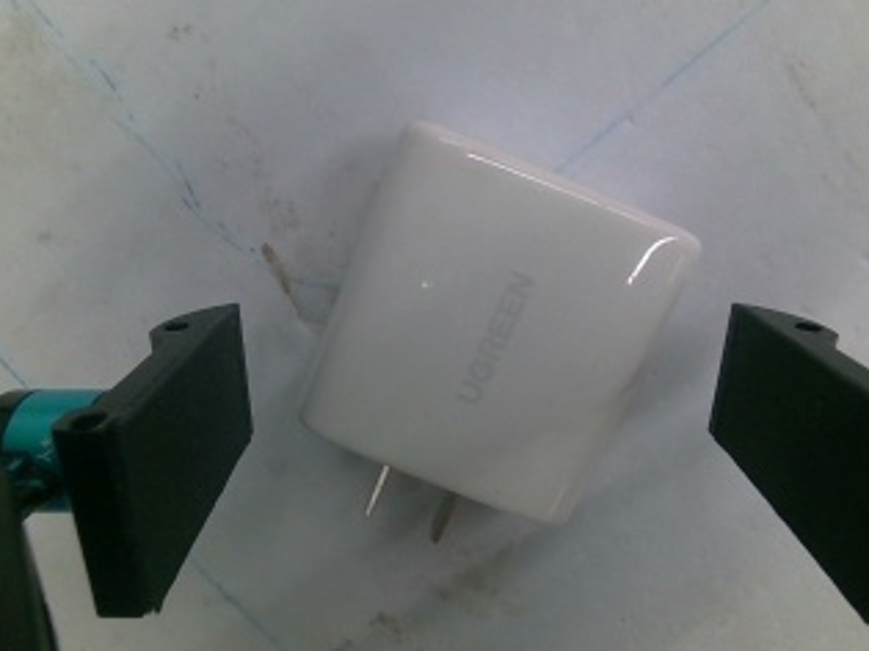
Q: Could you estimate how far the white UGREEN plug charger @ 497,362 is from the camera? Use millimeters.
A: around 86 millimeters
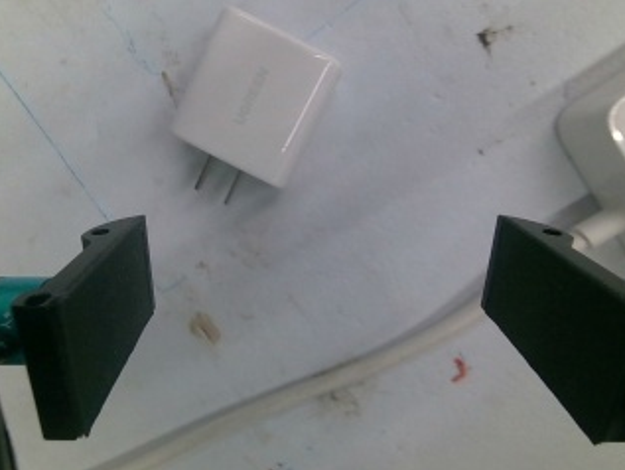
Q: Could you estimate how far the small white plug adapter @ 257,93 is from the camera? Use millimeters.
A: around 147 millimeters
